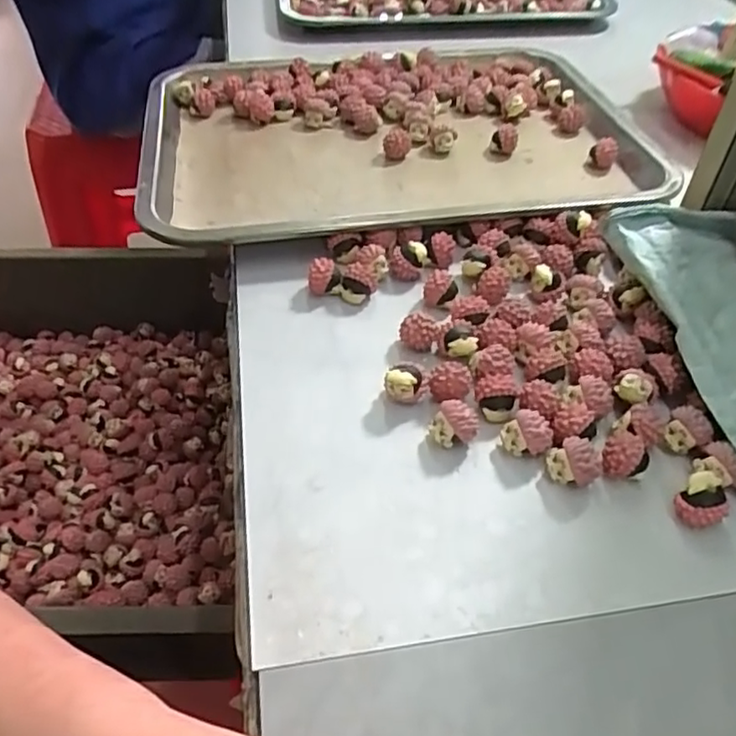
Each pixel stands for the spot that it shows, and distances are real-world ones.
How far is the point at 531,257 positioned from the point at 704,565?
0.189 metres

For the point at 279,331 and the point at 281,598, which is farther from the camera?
the point at 279,331

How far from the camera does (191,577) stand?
20.36 inches

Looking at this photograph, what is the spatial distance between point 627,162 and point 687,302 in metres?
0.187

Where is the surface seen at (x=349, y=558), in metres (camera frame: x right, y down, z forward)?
(-0.007, 0.076, 0.255)

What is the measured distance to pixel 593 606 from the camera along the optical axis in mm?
242

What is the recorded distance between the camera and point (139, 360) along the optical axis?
693 mm

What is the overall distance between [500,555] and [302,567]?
7.9 centimetres

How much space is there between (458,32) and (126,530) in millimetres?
585

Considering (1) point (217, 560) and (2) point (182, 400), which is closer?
(1) point (217, 560)

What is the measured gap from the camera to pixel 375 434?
0.301 metres

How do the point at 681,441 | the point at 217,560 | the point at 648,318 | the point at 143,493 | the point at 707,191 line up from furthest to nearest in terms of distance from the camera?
the point at 143,493 > the point at 217,560 > the point at 707,191 > the point at 648,318 > the point at 681,441

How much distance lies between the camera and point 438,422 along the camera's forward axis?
0.942 ft

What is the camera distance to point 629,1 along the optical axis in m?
0.664

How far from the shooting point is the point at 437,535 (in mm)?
262

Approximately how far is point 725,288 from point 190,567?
1.410ft

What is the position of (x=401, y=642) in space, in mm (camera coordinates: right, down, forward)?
(12, 100, 233)

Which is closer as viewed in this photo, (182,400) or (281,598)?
(281,598)

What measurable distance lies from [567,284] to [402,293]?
92mm

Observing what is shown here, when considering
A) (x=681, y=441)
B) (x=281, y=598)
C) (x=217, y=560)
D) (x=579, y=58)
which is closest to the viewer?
(x=281, y=598)

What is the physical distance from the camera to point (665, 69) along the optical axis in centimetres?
49.2

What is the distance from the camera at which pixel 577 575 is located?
9.84 inches

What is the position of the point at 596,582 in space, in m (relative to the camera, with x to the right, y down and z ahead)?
(0.089, 0.083, 0.248)
